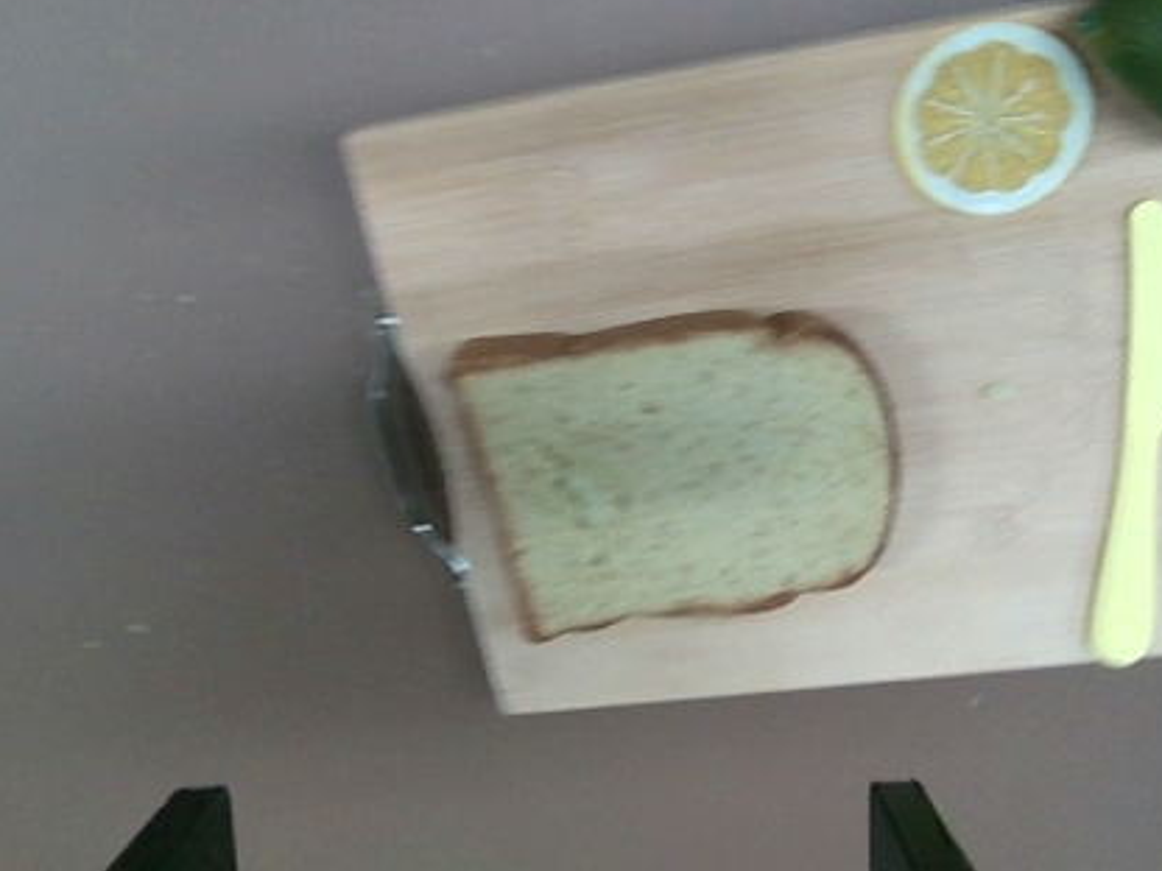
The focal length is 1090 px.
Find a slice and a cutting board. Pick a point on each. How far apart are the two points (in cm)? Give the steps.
Slice: at (691, 464), depth ≈ 37.5 cm
Cutting board: at (716, 185), depth ≈ 35.2 cm
Difference in the image plane ≈ 9.2 cm
Depth difference = 37.5 - 35.2 = 2.3 cm
Total distance = √(difference in the image plane² + depth difference²) = √(9.2² + 2.3²) = 9.5 cm
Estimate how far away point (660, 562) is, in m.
0.392
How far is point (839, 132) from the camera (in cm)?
34.1
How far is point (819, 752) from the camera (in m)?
0.447
